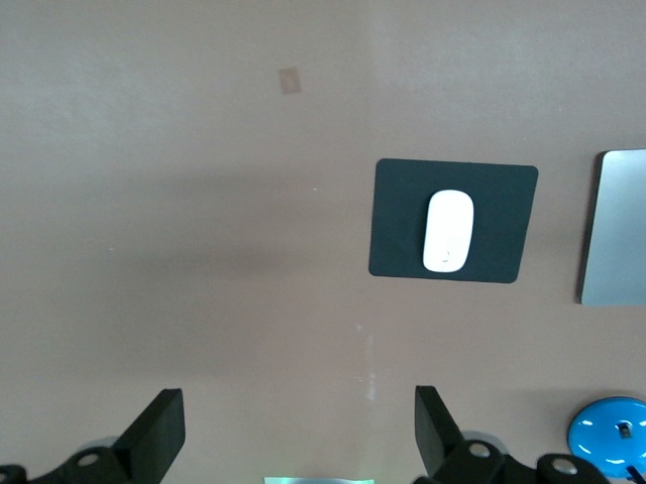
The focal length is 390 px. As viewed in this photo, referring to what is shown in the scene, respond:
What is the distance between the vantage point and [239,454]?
68.4 cm

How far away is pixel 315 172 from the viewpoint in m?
0.514

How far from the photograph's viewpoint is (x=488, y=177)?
19.87 inches

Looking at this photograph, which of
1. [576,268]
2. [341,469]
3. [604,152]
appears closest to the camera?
[604,152]

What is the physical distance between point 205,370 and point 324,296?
9.32 inches

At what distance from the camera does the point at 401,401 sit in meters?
0.627

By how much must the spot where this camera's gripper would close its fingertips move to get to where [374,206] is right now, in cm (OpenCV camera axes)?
(7.6, -11.6, 36.0)

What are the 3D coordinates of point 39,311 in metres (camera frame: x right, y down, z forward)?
(-0.450, 0.102, 0.609)

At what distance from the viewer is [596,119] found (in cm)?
47.3

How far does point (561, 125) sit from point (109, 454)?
550 mm

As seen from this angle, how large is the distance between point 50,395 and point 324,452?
479mm

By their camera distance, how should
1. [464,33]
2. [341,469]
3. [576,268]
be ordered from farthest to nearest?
[341,469], [576,268], [464,33]

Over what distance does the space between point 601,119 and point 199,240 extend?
21.34 inches

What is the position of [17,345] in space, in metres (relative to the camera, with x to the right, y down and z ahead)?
(-0.504, 0.162, 0.634)

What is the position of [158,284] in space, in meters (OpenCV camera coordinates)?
(-0.249, 0.057, 0.581)

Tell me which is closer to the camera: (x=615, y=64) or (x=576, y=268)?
(x=615, y=64)

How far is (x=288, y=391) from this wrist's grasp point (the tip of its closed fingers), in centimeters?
50.2

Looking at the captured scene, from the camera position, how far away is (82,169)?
53.0cm

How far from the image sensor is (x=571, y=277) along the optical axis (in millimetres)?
543

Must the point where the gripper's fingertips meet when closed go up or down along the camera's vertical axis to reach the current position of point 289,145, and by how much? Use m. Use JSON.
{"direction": "up", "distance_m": 0.192}

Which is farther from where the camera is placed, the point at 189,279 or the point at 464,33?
the point at 189,279

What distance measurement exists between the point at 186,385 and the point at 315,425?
224mm

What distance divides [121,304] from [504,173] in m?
0.580

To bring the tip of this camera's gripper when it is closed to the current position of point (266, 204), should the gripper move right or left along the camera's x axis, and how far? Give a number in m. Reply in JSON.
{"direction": "left", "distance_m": 0.070}

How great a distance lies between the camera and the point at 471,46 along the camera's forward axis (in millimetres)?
455

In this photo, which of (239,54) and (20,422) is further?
(20,422)

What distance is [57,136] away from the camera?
0.517 metres
